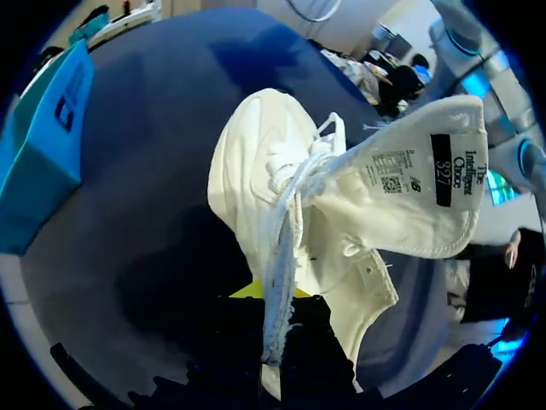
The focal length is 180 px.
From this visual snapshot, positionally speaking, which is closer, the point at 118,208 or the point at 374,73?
the point at 118,208

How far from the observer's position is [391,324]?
24.4cm

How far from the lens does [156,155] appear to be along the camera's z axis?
201mm

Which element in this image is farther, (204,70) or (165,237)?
(204,70)

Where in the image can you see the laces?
(280,278)

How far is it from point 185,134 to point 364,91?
2200 millimetres

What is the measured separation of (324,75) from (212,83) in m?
0.28

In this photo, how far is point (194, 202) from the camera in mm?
204

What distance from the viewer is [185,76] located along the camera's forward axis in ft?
0.79

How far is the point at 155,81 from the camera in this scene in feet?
0.73

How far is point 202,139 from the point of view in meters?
0.22

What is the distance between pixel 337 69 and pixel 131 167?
547mm

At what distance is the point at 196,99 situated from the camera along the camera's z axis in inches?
9.27

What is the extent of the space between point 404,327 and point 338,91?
56.7cm

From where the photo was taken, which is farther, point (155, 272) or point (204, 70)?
point (204, 70)

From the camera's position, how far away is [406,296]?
269 mm

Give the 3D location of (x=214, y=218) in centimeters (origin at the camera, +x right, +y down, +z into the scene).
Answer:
(-6.7, 1.1, 20.6)

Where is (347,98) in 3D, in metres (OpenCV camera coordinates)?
(0.181, -0.263, 0.343)
